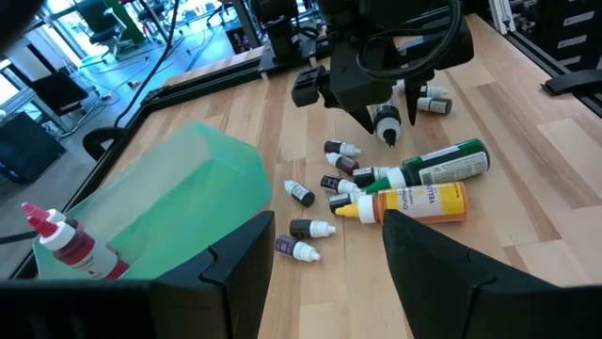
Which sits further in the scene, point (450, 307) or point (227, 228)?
point (227, 228)

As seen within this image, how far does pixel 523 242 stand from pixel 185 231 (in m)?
0.310

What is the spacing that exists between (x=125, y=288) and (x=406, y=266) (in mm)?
73

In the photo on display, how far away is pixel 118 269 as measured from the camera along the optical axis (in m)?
0.360

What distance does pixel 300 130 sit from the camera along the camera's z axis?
47.0cm

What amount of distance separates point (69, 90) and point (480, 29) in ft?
13.023

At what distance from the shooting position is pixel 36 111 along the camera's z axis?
3105mm

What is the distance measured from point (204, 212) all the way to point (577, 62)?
0.745m

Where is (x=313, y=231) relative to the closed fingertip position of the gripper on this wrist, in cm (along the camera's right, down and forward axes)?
(0.1, 4.0, 19.8)

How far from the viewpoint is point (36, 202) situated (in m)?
2.389

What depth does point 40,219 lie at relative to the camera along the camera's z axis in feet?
1.011

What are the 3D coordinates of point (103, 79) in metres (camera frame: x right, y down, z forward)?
(-2.723, -1.266, 4.127)

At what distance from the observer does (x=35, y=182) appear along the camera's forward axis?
2.677m

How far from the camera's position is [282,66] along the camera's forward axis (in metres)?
0.619

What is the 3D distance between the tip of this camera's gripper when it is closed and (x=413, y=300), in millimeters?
37

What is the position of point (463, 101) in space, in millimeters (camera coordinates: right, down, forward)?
(209, -93, 395)

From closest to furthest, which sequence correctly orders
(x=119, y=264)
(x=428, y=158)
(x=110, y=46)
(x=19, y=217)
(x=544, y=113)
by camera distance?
(x=428, y=158)
(x=544, y=113)
(x=119, y=264)
(x=19, y=217)
(x=110, y=46)

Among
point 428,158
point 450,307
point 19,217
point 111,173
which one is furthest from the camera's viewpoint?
point 19,217

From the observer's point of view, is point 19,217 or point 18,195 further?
point 18,195

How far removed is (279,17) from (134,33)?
15.764ft

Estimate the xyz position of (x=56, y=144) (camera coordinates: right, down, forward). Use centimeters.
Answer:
(-239.3, -26.9, 293.0)

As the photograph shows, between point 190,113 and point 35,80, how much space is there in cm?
358.3

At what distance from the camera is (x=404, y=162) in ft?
1.017

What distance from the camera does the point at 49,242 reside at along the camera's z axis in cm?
30.3

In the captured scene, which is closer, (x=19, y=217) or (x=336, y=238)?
(x=336, y=238)

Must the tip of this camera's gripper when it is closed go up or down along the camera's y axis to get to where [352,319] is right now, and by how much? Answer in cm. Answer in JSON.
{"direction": "down", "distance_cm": 10.3}

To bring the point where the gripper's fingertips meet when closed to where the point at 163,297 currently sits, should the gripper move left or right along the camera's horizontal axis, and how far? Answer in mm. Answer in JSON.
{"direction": "left", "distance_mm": 28}
